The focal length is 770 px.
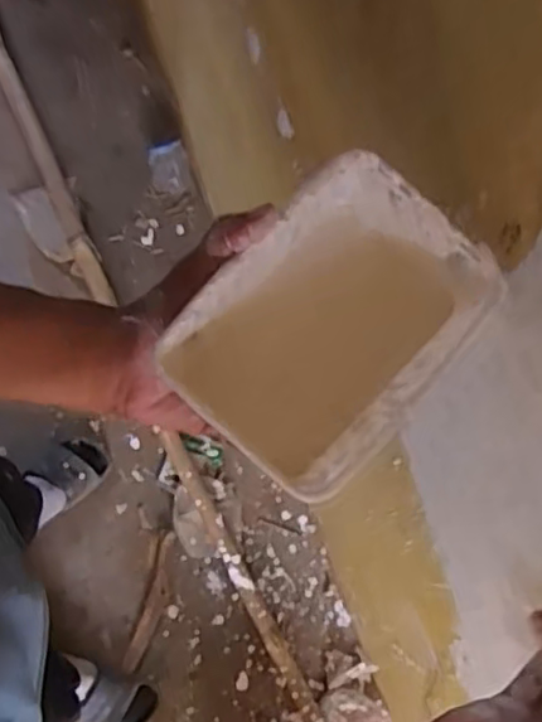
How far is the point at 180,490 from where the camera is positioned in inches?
52.95

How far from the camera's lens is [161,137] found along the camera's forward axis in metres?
1.510

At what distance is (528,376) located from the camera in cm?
52.6

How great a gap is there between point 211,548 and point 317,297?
0.926 m

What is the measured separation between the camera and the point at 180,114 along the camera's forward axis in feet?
4.744

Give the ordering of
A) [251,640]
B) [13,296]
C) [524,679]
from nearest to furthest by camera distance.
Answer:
[524,679] < [13,296] < [251,640]

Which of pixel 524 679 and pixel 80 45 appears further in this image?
pixel 80 45

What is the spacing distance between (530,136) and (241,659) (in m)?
1.052

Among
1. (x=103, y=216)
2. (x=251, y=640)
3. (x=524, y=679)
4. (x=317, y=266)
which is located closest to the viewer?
(x=524, y=679)

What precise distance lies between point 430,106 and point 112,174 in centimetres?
109.8

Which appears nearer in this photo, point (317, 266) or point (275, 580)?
point (317, 266)

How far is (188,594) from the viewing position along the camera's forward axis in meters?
1.311

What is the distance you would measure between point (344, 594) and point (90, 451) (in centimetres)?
52.4

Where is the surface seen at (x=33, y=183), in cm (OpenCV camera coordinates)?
(-45.5, -32.8, 149.3)

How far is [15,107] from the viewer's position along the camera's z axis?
1.448m

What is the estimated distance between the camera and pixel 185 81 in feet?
4.543

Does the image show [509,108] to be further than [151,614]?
No

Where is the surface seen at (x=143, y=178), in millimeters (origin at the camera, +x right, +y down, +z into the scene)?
(-253, -343, 1543)

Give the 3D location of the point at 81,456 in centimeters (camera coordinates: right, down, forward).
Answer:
(-34.4, 17.6, 135.4)

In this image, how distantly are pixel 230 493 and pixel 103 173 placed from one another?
0.701 meters

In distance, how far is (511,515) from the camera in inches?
24.56

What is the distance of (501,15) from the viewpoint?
0.489m

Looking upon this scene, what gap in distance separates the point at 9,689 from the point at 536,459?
1.319 ft
